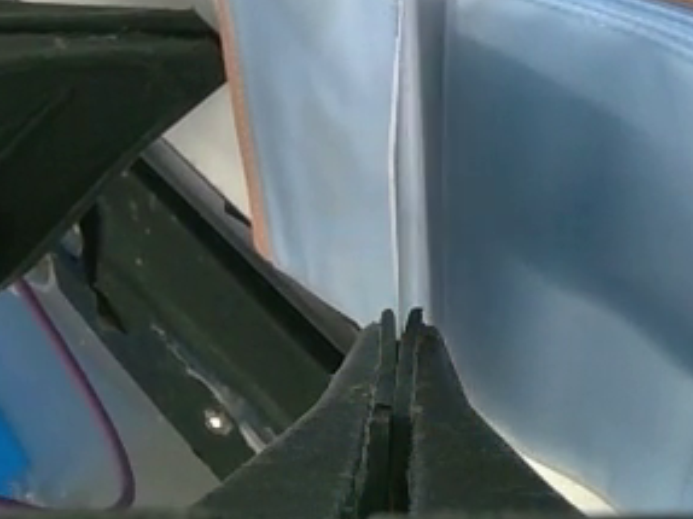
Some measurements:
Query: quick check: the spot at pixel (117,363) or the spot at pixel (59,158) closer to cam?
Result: The spot at pixel (59,158).
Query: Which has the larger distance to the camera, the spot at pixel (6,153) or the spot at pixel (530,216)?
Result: The spot at pixel (6,153).
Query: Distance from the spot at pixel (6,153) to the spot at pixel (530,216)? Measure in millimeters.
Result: Around 125 millimetres.
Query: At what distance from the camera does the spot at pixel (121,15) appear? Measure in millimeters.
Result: Around 221 millimetres.
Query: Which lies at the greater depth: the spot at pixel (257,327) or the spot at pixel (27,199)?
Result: The spot at pixel (257,327).
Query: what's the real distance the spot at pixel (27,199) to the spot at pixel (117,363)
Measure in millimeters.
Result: Around 216 millimetres.
